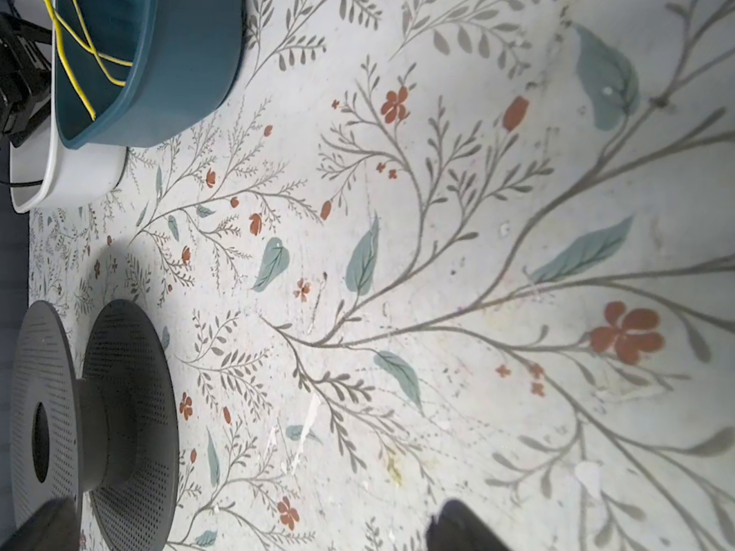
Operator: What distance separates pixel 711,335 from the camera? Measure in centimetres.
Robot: Depth: 13.5 centimetres.
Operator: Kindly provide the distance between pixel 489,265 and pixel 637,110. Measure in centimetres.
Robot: roughly 5.4 centimetres
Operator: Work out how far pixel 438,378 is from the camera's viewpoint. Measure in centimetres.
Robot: It's about 17.8 centimetres away.
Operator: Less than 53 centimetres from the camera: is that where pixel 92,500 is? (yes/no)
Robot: yes
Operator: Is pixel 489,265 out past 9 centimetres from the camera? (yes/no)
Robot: yes
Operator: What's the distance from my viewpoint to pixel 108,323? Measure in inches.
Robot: Somewhere near 14.7 inches.
